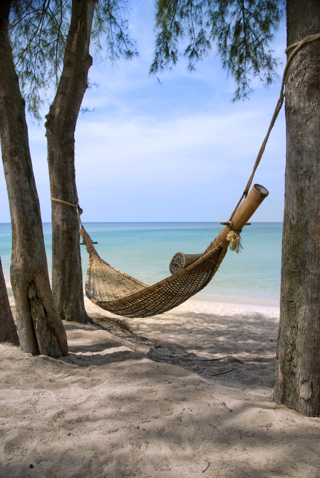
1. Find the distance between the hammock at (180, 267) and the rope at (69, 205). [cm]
~139 centimeters
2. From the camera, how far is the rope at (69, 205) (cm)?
~419 centimeters
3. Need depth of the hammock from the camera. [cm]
~376 centimeters
